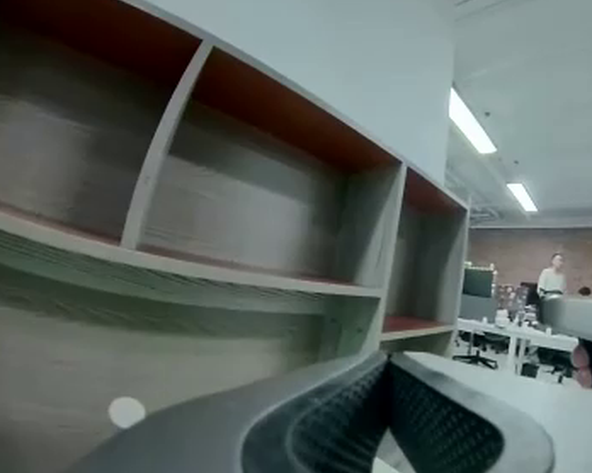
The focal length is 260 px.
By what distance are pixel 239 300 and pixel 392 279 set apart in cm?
33.9

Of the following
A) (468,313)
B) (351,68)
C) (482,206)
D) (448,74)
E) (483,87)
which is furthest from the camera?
(482,206)

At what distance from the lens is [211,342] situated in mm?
369

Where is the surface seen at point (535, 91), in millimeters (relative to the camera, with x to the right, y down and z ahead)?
(1957, -1326, 1376)

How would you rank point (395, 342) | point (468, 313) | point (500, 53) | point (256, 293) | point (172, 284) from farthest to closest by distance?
point (468, 313) > point (500, 53) > point (395, 342) > point (256, 293) > point (172, 284)

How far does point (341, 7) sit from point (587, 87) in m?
2.400

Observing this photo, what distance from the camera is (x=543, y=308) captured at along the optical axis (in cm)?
11.6

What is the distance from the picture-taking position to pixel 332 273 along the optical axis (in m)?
0.468

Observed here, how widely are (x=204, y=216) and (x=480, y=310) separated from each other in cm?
256.3

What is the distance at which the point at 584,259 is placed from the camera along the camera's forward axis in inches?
91.78

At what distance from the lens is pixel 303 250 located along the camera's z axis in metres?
0.441

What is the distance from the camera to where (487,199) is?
360.2 centimetres

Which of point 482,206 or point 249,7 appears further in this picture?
point 482,206

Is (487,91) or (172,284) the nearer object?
(172,284)

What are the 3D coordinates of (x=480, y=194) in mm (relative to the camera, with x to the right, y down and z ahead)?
(3102, -739, 3570)

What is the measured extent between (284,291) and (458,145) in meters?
3.228

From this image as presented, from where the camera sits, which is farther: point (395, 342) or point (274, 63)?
point (395, 342)

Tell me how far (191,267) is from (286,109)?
0.219 meters

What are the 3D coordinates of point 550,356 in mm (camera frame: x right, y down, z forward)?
(2344, 1256, 1537)

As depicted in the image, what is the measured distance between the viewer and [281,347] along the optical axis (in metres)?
0.419

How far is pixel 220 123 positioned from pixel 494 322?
2.600 metres

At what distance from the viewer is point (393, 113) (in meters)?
0.549

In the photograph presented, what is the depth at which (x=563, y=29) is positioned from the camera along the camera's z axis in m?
0.778
